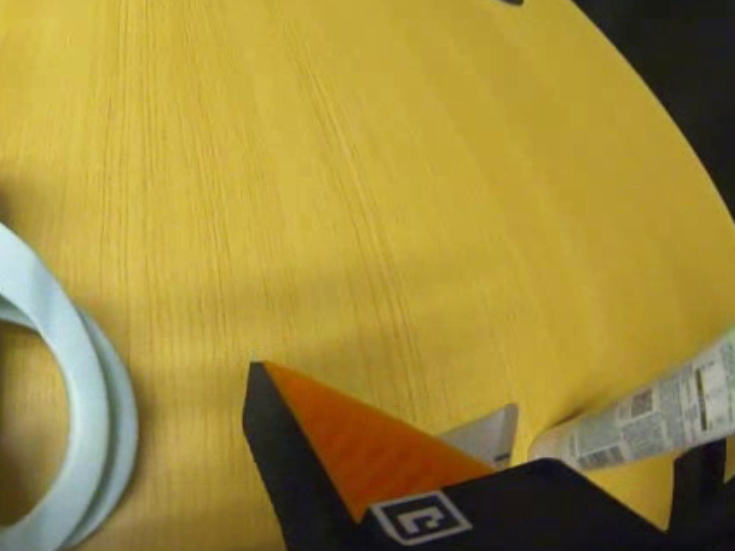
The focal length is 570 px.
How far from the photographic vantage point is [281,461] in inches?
5.14

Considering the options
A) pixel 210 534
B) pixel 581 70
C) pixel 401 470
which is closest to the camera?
pixel 401 470

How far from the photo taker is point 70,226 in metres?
0.253

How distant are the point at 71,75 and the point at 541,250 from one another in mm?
345

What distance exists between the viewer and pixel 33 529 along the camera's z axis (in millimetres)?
157

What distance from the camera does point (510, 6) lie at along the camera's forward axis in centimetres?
56.1

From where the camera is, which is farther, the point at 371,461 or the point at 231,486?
the point at 231,486

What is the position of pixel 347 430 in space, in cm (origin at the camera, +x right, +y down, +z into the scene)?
(-0.2, 4.2, 13.2)

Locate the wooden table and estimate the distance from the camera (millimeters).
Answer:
(323, 163), 337 millimeters

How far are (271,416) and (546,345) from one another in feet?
0.763

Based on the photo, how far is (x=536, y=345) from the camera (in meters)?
0.330

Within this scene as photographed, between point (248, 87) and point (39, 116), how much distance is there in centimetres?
14.4

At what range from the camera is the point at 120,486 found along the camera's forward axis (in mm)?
194

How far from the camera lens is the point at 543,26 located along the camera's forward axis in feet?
1.838

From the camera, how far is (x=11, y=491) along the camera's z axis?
0.601 feet

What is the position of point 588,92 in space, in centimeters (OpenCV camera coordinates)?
(24.2, -18.0, 51.1)

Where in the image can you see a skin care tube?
(676,402)

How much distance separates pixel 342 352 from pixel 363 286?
0.144 feet

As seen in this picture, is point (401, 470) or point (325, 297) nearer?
point (401, 470)
